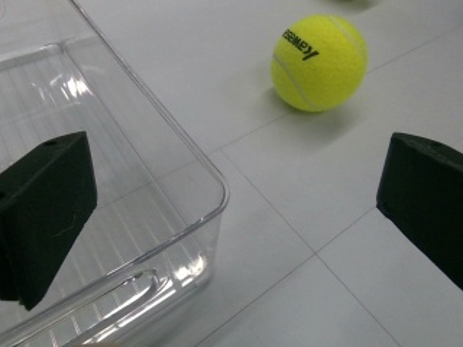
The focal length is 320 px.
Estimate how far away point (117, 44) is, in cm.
28.8
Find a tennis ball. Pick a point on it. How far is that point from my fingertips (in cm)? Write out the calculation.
Where the fingertips would meet: pixel (231, 160), depth ≈ 10.8 cm
Tennis ball: pixel (320, 55), depth ≈ 19.8 cm
Forward = object depth − fingertip depth = 19.8 − 10.8 = 9.0 cm
Right of the fingertips ≈ 6.1 cm
Down from the fingertips ≈ -7.0 cm
Distance = √(forward² + right² + down²) = √(9.0² + 6.1² + (-7.0)²) = 12.9 cm
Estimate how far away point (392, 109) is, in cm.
25.4
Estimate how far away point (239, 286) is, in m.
0.161
